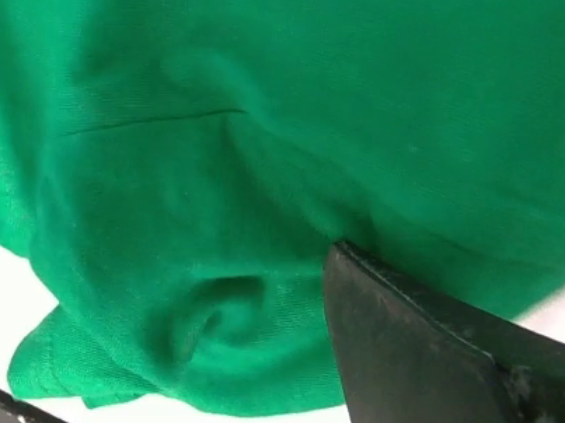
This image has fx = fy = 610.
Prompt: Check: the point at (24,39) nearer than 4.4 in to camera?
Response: no

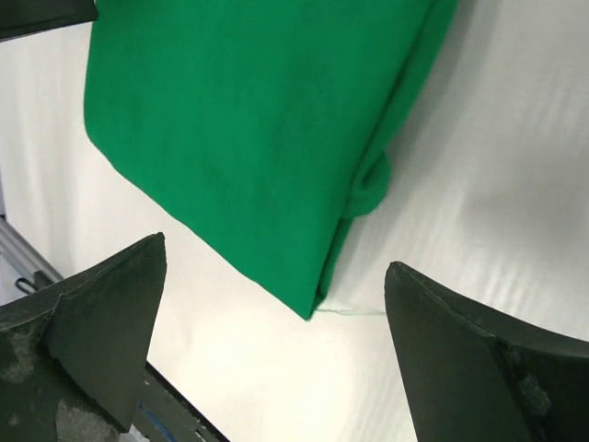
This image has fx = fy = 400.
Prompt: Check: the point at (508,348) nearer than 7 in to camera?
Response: yes

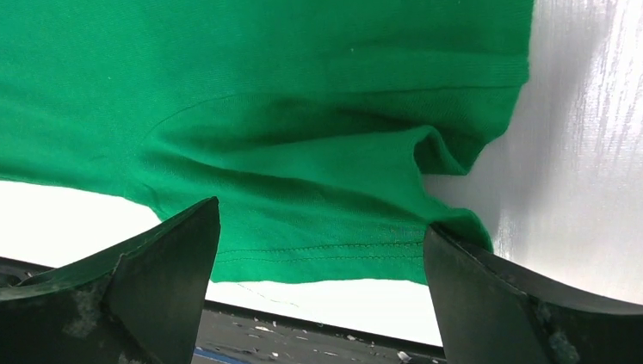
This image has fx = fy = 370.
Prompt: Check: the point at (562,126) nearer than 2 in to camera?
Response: no

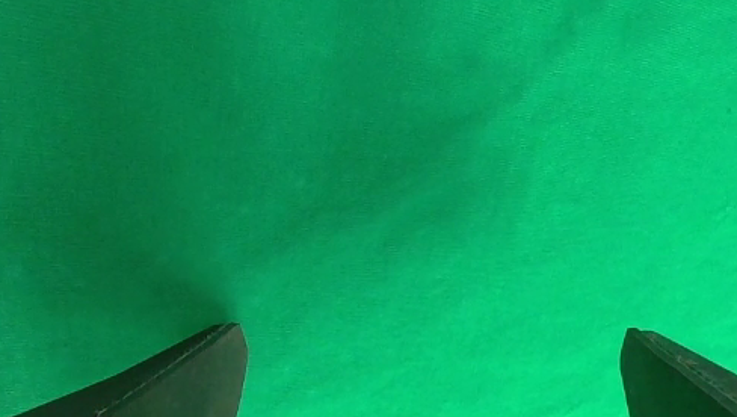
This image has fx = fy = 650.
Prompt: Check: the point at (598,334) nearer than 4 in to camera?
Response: no

